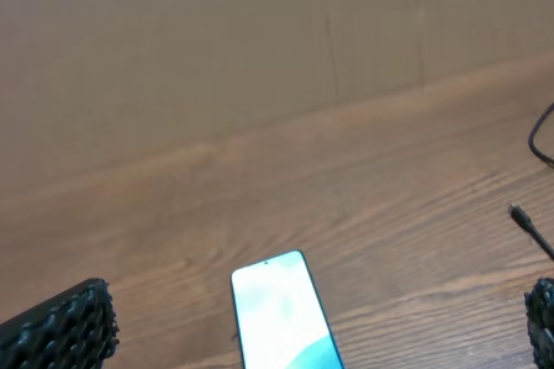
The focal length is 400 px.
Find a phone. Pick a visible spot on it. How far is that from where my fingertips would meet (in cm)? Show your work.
Where the fingertips would meet: at (305, 301), depth ≈ 9.5 cm
Phone: at (288, 343), depth ≈ 32.4 cm
Ahead = object depth − fingertip depth = 32.4 − 9.5 = 22.9 cm
Right of the fingertips ≈ -1.7 cm
Down from the fingertips ≈ 11.5 cm
Total distance = √(ahead² + right² + down²) = √(22.9² + (-1.7)² + 11.5²) = 25.7 cm
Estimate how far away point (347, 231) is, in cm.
42.4
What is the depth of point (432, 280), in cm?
35.6
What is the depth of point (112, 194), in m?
0.562
